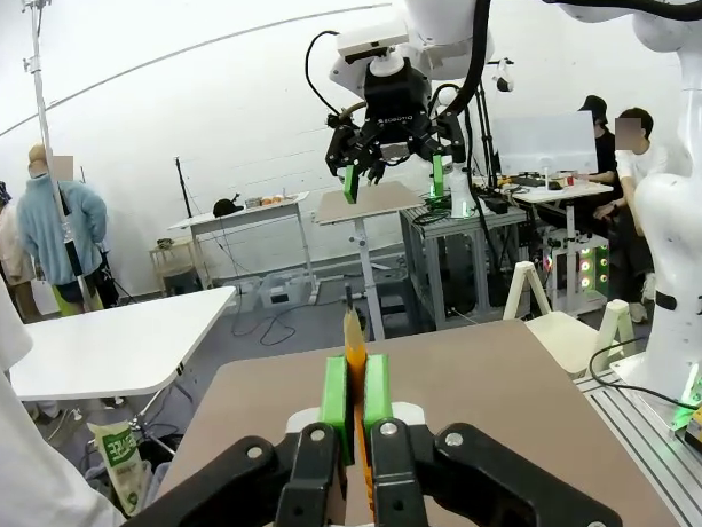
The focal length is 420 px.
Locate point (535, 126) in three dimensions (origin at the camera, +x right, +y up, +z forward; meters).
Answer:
(1.097, 0.821, 2.229)

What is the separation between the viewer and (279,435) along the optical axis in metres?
0.56

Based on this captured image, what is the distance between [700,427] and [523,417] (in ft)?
1.07

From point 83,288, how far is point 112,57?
3.42 metres

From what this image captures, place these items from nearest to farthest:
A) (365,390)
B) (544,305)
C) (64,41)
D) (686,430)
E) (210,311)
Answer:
(365,390) → (686,430) → (210,311) → (544,305) → (64,41)

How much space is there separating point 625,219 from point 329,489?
2.76 meters

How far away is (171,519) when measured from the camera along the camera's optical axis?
0.08m

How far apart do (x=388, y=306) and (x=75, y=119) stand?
13.276 feet

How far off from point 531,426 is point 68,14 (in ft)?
18.30

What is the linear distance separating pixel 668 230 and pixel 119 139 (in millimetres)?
4739

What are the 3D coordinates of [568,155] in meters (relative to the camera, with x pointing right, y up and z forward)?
(1.258, 0.633, 2.134)

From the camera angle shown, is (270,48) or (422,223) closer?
(422,223)

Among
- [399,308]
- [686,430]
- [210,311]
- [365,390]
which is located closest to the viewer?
[365,390]

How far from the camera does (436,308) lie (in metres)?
2.30

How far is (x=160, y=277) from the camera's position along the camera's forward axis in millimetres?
3903

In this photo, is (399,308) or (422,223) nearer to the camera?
(422,223)

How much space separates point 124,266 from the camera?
434.5cm

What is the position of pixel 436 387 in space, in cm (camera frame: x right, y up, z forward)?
(13.2, -19.0, 61.0)

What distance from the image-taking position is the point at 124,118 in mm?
3871

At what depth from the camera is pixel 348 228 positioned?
14.019 ft

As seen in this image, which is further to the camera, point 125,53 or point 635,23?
point 125,53

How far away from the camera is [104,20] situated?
350.6cm

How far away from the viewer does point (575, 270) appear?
8.005 ft
